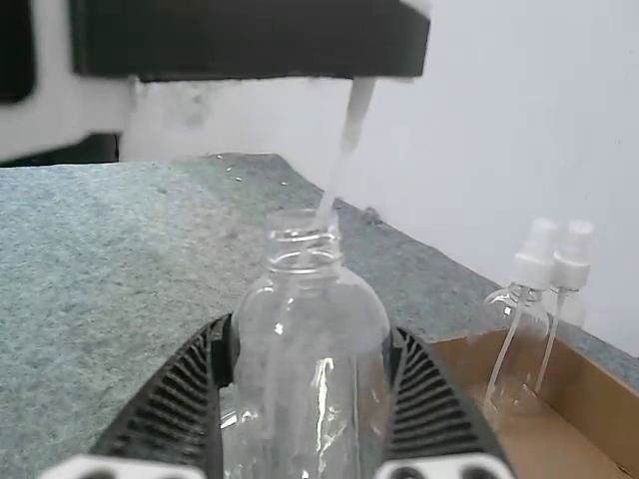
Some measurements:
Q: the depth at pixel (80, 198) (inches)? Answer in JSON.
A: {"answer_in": 22.4}
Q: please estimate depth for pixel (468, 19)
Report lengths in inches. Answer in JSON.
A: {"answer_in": 20.6}
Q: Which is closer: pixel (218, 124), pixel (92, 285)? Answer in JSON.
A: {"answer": "pixel (92, 285)"}
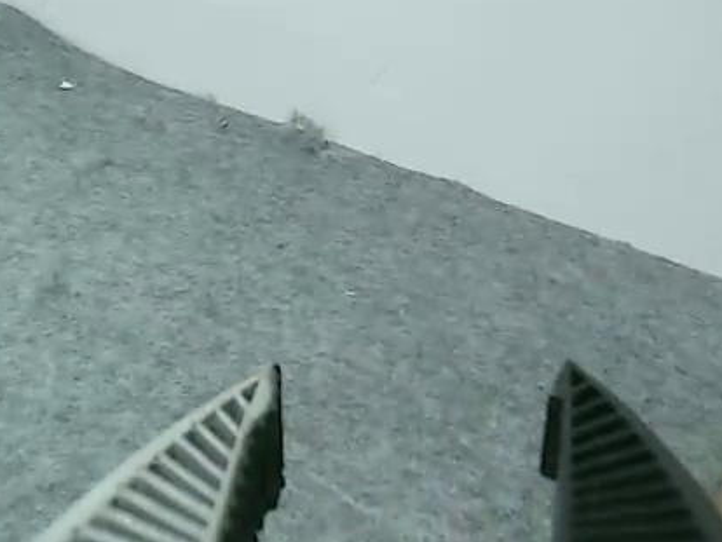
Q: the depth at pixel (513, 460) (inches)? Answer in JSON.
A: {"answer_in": 12.9}
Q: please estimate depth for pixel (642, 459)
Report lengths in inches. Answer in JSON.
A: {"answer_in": 3.9}
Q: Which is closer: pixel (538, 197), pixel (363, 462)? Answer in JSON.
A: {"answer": "pixel (363, 462)"}
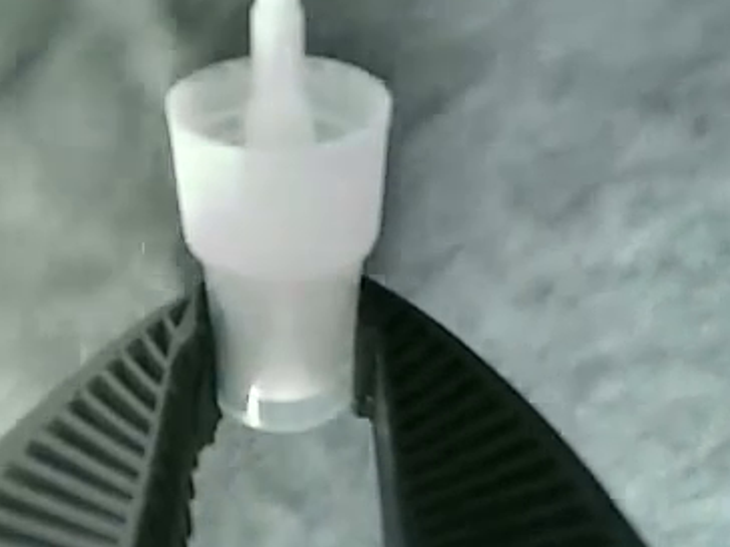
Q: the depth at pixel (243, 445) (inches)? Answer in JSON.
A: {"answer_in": 5.7}
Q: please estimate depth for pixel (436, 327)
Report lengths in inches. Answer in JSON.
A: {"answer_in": 4.5}
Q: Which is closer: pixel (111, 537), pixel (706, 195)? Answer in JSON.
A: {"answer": "pixel (111, 537)"}
